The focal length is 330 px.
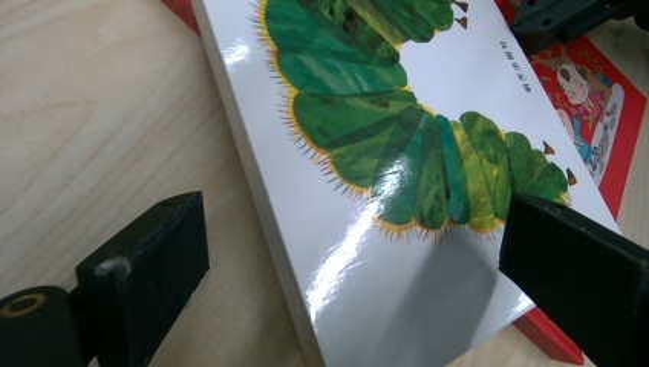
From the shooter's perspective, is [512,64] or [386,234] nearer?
[386,234]

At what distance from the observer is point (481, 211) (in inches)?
4.15

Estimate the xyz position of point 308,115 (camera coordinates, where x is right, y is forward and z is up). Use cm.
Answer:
(-0.4, 9.5, 1.9)

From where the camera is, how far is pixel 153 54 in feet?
0.365

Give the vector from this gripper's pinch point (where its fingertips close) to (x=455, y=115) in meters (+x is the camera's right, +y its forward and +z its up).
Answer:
(0.035, 0.003, 0.030)

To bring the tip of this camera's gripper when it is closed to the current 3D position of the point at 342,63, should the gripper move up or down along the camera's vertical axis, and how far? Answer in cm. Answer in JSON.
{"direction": "up", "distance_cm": 4.5}

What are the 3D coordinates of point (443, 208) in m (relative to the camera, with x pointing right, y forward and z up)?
(0.036, 0.100, -0.008)

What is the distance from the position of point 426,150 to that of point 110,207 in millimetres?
95

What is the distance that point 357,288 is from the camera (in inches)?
3.30

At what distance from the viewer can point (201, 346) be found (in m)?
0.091

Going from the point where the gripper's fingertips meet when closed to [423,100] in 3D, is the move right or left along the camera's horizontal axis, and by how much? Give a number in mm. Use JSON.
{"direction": "right", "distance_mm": 23}

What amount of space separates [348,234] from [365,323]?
2.2 cm

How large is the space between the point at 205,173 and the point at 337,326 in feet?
0.201

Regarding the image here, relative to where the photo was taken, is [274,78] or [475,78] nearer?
[274,78]

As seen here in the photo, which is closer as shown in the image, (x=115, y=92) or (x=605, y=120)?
(x=115, y=92)

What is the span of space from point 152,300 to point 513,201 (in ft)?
0.276

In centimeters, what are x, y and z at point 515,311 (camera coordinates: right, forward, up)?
(5.7, 9.8, -3.8)

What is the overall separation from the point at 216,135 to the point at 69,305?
6.8cm

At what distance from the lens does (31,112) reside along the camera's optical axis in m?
0.093

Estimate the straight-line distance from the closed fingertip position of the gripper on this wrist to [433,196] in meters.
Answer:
0.026

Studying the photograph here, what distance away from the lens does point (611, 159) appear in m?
0.167

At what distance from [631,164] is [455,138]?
0.505 ft

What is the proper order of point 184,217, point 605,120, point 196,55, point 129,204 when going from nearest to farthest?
point 184,217 < point 129,204 < point 196,55 < point 605,120

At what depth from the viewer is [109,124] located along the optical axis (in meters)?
0.100

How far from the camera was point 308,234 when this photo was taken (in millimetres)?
84

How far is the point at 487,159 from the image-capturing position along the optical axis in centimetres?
11.4

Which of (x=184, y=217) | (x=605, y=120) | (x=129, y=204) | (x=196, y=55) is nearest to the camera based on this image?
(x=184, y=217)
